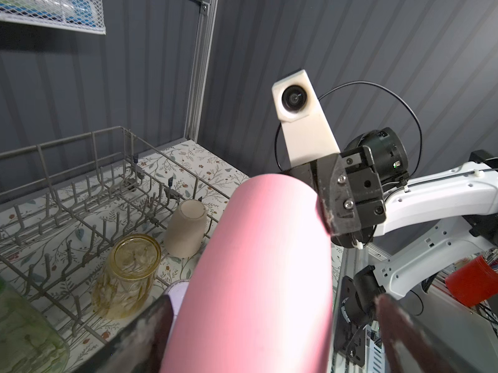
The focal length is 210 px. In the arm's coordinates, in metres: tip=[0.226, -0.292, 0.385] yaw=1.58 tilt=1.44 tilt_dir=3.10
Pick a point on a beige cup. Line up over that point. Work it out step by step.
Beige cup: at (186, 228)
Where the gripper would land: (273, 307)
Gap right in the picture ≈ -0.095 m
Gap up in the picture ≈ 0.240 m
Picture right, in the arm's axes = (cos(yaw), sin(yaw)) = (cos(1.58), sin(1.58)) = (-0.009, 1.000)
Picture up, in the arm's axes = (-sin(yaw), cos(yaw)) = (-1.000, -0.009)
Move = gap right × picture right + gap up × picture up = -0.095 × (-0.009, 1.000) + 0.240 × (-1.000, -0.009) = (-0.239, -0.097) m
New position = tip + move = (0.226, -0.292) + (-0.239, -0.097) = (-0.013, -0.389) m
Length of the move = √((-0.239)² + (-0.097)²) = 0.258 m
Lined up before moving (within 0.02 m)? 0.258 ≥ 0.02, so no
